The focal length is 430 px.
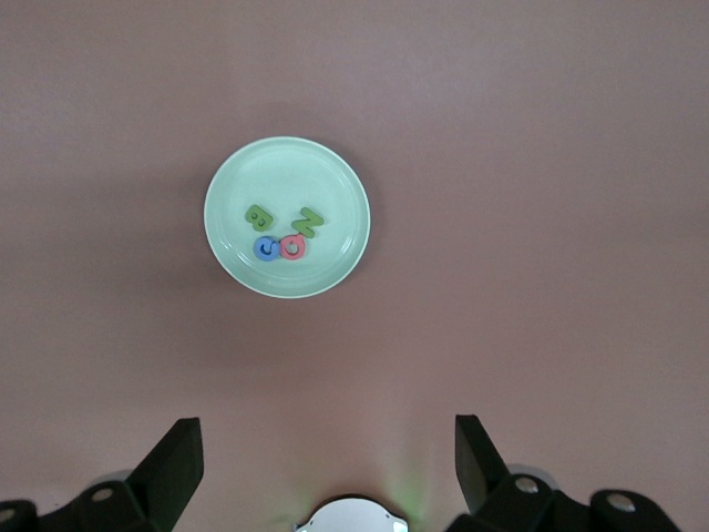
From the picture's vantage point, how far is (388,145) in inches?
20.29

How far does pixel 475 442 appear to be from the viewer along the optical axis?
12.7 cm

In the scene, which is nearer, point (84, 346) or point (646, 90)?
point (646, 90)

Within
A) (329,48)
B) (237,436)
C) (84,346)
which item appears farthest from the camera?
(237,436)

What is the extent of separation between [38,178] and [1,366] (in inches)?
10.89

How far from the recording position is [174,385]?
23.92 inches

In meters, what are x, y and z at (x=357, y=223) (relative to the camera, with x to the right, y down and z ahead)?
(0.000, -0.055, 0.531)

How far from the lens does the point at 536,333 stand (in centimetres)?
60.8

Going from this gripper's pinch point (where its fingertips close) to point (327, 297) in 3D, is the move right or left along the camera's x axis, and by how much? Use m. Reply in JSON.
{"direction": "left", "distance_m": 0.029}

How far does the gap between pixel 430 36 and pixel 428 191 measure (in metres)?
0.17

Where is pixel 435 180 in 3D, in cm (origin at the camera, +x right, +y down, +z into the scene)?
(9.8, -10.9, 53.1)

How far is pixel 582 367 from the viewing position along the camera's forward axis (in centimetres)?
63.0

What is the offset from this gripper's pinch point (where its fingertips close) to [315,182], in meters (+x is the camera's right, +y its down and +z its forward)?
(-0.040, -0.163, 0.355)

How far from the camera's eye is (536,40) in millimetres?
485

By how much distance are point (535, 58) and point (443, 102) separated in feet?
0.38

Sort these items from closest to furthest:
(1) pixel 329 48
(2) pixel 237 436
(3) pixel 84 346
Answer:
(1) pixel 329 48, (3) pixel 84 346, (2) pixel 237 436

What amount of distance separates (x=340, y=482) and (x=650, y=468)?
1.679ft

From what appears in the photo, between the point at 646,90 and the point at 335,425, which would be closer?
the point at 646,90

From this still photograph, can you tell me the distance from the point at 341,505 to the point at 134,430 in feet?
1.11

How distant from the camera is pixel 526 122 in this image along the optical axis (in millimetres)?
514

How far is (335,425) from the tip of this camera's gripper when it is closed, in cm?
51.1

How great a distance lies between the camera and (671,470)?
70.4 centimetres

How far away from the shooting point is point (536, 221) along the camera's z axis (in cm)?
55.5

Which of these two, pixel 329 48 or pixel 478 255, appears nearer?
pixel 329 48

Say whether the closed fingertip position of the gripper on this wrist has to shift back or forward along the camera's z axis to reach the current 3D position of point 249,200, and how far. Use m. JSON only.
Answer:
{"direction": "forward", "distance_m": 0.358}

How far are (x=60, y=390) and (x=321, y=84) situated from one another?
55.2 centimetres

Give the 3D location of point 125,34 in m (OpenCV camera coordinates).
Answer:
(-0.253, -0.254, 0.464)
